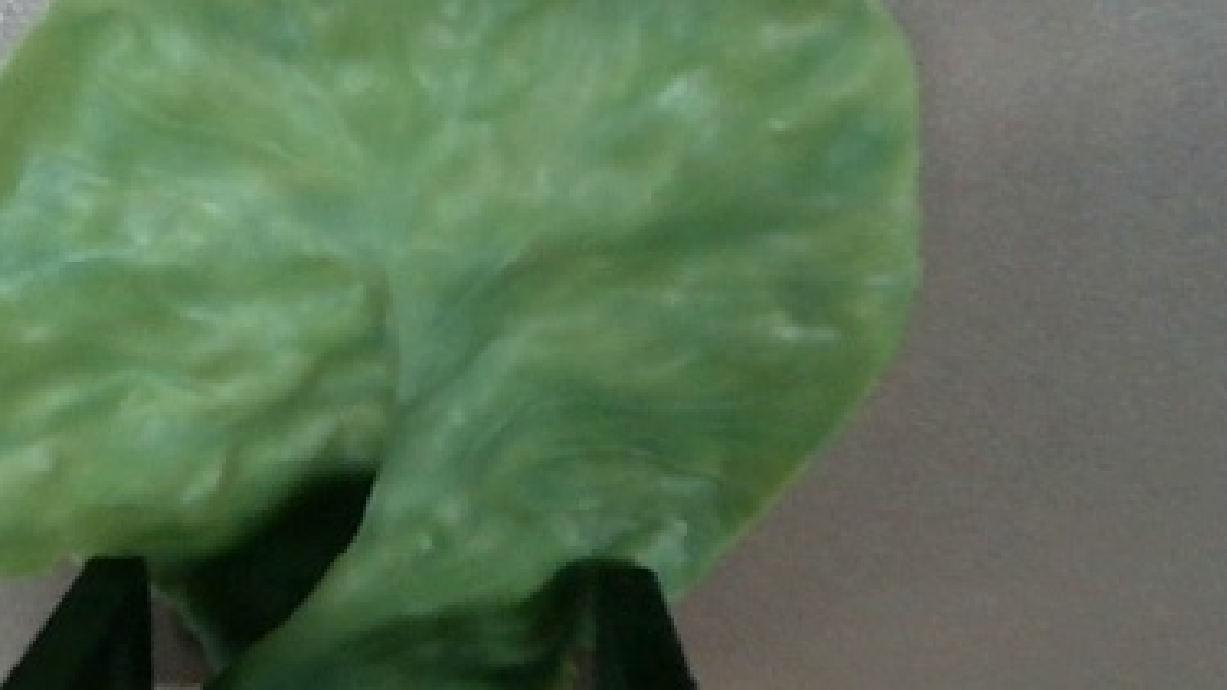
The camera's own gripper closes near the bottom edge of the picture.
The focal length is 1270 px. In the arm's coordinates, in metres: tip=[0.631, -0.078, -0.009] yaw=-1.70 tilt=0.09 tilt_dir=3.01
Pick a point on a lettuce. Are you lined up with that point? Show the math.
Lettuce: pixel (433, 233)
Going straight down, the gripper lands at: (369, 663)
Gap right in the picture ≈ 0.010 m
Gap up in the picture ≈ 0.060 m
Picture right, in the arm's axes = (cos(yaw), sin(yaw)) = (cos(-1.70), sin(-1.70)) = (-0.129, -0.992)
Picture up, in the arm's axes = (-sin(yaw), cos(yaw)) = (0.992, -0.129)
Move = gap right * picture right + gap up * picture up = 0.010 * (-0.129, -0.992) + 0.060 * (0.992, -0.129) = (0.058, -0.018) m
Target = tip + move = (0.631, -0.078) + (0.058, -0.018) = (0.689, -0.096) m
Distance to move = sqrt(0.058^2 + (-0.018)^2) = 0.061 m
Lined up (within 0.02 m)? 0.061 >= 0.02, so no
